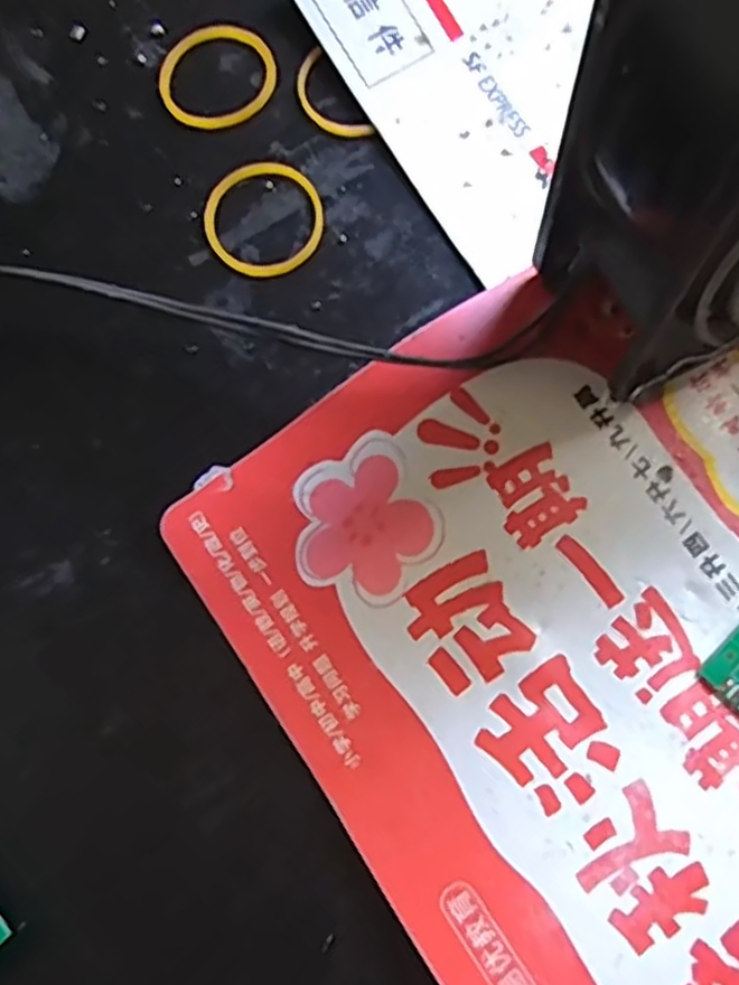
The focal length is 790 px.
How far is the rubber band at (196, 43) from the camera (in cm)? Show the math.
Opposite edges: (157, 78), (277, 77)
Actual span ≈ 3.1 cm
Span in the image = √((277 - 157)² + (78 - 77)²) = 120 px
Depth = focal length · actual span / span in the image = 790 · 3.1 / 120 = 20.4 cm
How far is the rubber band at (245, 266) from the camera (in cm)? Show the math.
Opposite edges: (202, 220), (324, 220)
Actual span ≈ 3.0 cm
Span in the image = 324 - 202 = 122 px
Depth = focal length · actual span / span in the image = 790 · 3.0 / 122 = 19.4 cm
